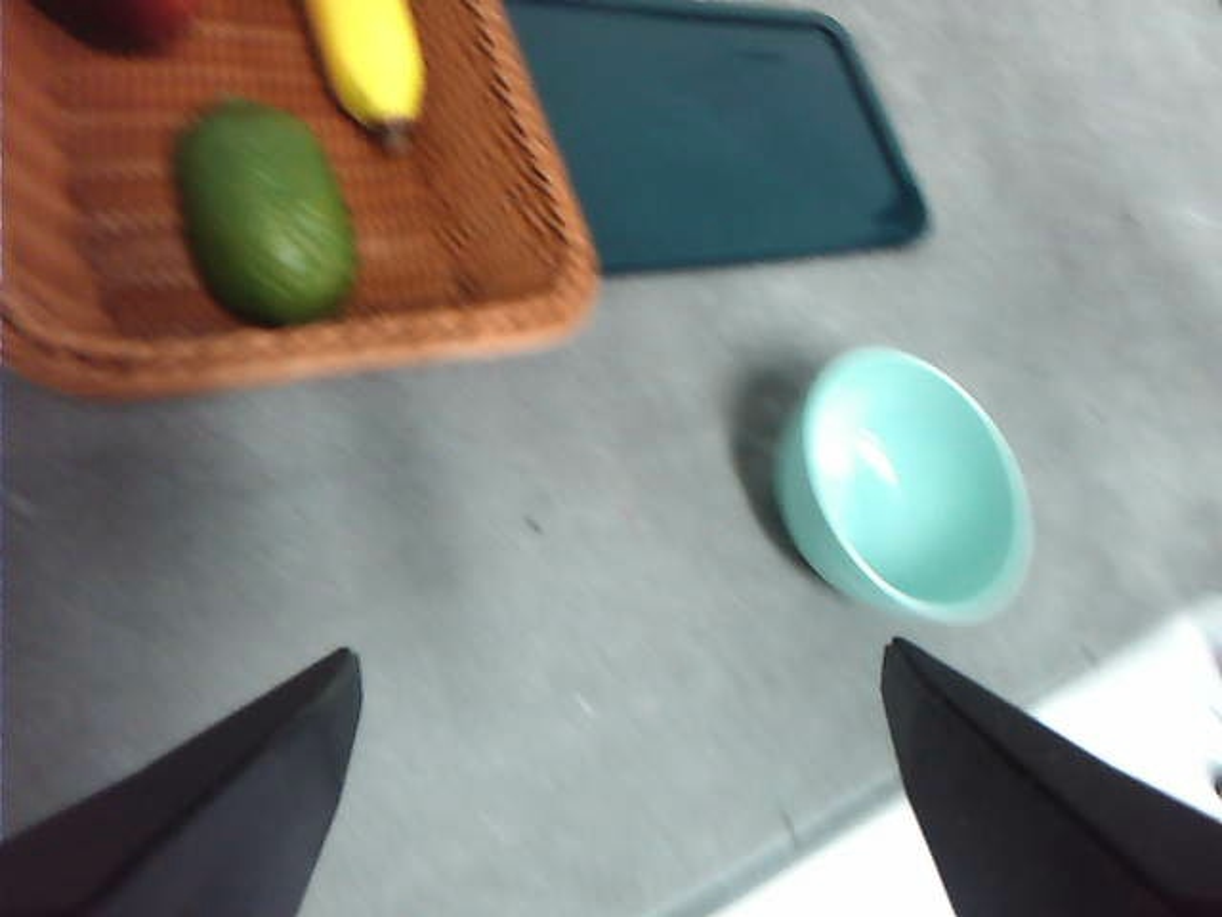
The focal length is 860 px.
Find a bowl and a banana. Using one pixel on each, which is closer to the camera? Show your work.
Bowl: pixel (902, 491), depth: about 43.7 cm
Banana: pixel (367, 39), depth: about 33.5 cm
Compare the depths: 33.5 < 43.7
Closer: banana
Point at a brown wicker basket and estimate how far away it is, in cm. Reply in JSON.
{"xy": [478, 253], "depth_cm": 35.6}
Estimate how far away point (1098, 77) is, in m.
0.710
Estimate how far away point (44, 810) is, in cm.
25.2
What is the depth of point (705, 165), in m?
0.465
